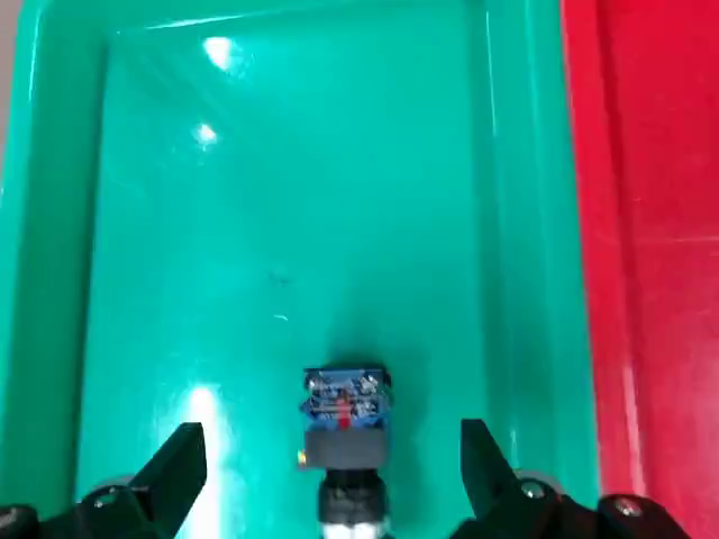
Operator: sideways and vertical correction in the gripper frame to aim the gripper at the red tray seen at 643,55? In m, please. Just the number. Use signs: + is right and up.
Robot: [0.141, 0.150]
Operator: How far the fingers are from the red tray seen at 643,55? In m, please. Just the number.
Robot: 0.216
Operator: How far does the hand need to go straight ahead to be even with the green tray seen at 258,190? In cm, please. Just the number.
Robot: 7.7
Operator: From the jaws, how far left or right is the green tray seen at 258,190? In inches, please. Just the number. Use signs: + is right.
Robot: -1.7
